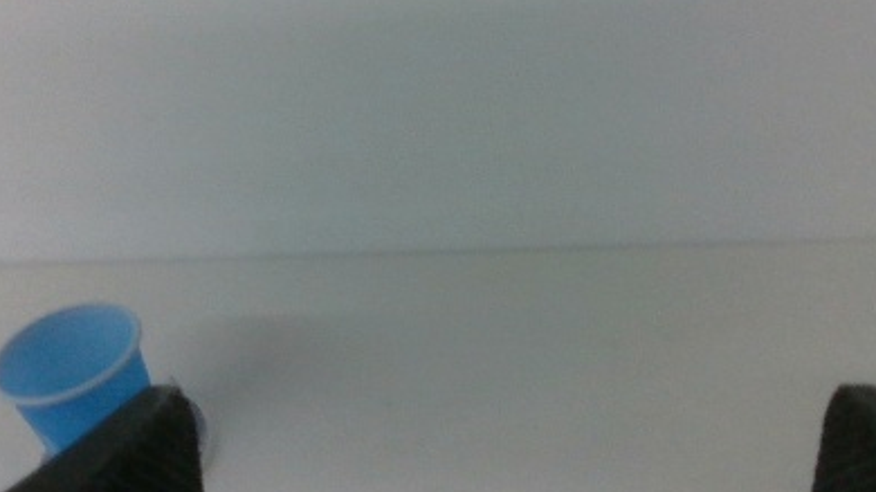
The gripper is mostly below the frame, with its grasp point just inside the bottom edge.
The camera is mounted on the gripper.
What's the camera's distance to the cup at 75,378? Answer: 51.4 cm
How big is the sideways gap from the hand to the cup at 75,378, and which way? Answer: left: 19.7 cm
